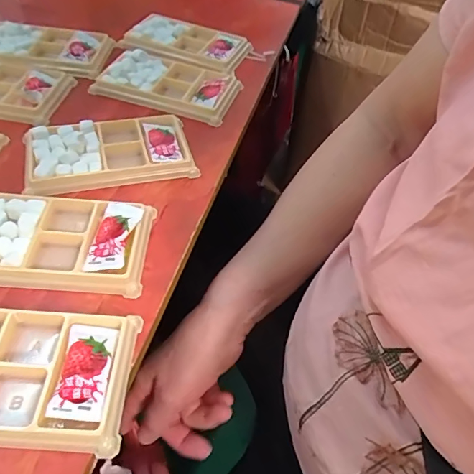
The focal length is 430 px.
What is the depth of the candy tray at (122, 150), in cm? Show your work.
Edge pixels: (25, 163), (188, 143)
Actual size ≈ 13.9 cm
Apparent size = √((188 − 25)² + (163 − 143)²) = 164 px
Distance = focal length × actual size ÷ apparent size = 430 × 13.9 ÷ 164 = 36.4 cm
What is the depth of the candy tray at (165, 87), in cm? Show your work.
Edge pixels: (106, 67), (233, 101)
Actual size ≈ 13.5 cm
Apparent size = √((233 − 106)² + (101 − 67)²) = 131 px
Distance = focal length × actual size ÷ apparent size = 430 × 13.5 ÷ 131 = 44.3 cm
